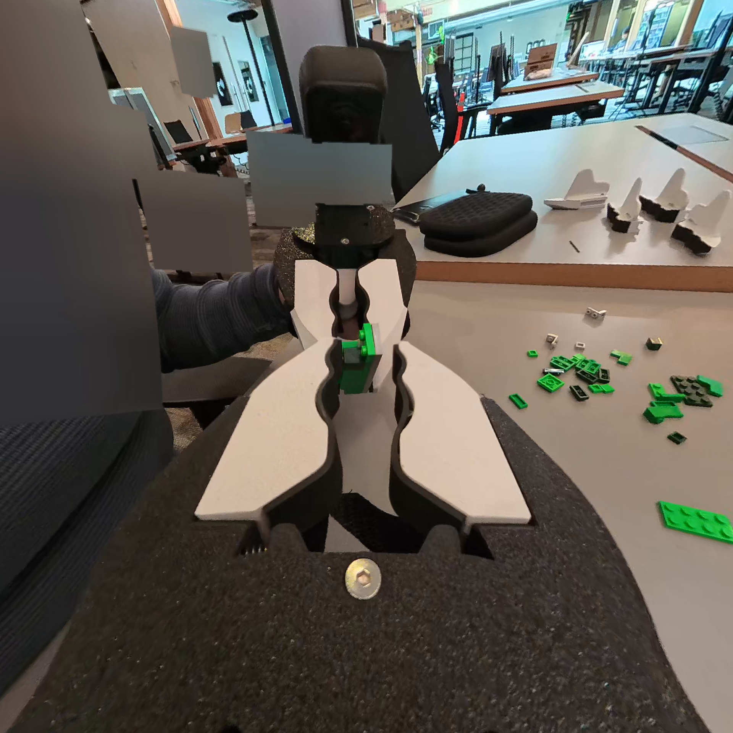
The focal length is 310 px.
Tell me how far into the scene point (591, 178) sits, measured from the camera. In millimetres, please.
500 mm
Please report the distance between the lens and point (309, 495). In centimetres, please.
6.8 cm
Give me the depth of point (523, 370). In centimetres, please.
30.4 cm
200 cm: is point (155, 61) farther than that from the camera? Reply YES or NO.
YES
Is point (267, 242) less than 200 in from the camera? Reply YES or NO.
YES
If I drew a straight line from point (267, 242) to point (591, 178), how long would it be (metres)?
2.805 m
